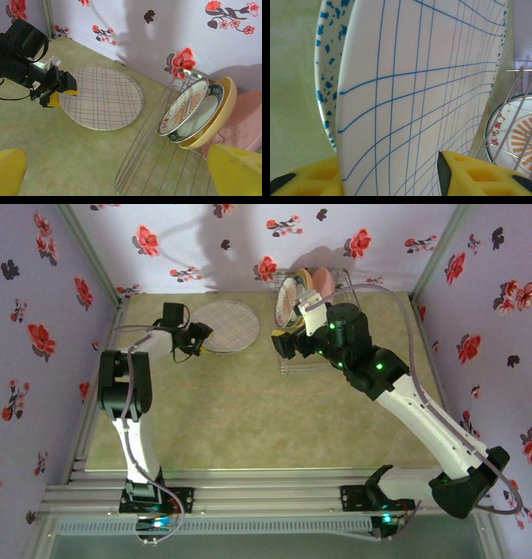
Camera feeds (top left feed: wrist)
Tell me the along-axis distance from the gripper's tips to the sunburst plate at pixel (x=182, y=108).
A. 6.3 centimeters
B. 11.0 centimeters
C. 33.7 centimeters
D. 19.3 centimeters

C

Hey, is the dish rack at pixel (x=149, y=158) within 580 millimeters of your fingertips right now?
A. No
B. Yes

B

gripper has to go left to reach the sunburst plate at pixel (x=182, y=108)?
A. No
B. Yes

A

